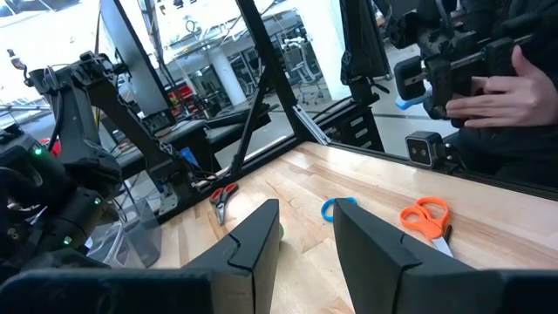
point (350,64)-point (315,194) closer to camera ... Point (315,194)
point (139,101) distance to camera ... 42.1in
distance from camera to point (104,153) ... 15.3in
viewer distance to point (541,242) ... 9.7in
